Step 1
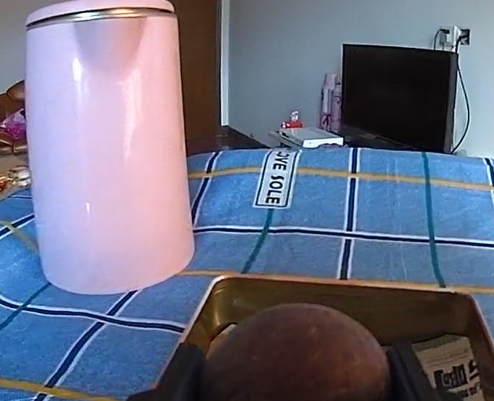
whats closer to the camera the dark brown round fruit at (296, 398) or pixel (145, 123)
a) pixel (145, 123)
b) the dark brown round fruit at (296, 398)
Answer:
b
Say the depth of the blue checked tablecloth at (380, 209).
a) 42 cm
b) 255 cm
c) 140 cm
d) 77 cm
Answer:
a
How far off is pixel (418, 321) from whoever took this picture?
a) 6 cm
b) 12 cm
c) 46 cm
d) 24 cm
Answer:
d
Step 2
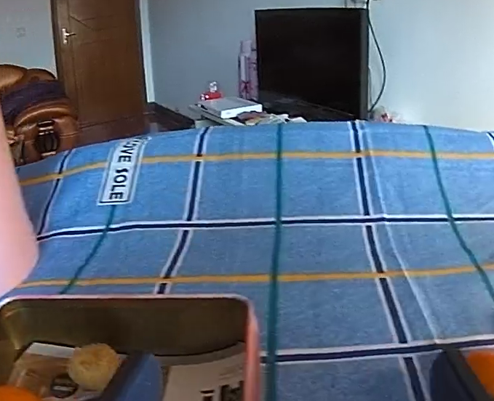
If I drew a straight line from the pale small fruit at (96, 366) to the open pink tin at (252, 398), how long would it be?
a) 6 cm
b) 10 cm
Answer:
b
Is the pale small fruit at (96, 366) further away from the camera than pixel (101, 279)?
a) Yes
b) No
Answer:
b
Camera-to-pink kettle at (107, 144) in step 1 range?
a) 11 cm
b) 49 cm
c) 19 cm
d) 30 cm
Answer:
d
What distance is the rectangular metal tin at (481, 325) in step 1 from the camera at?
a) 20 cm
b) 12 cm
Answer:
a
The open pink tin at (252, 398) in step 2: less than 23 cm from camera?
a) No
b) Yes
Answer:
b
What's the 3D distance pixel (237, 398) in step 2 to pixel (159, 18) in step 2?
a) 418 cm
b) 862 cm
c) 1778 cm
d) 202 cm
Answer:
a
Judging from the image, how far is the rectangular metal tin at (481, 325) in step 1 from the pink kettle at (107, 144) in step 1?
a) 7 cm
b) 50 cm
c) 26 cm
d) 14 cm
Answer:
c
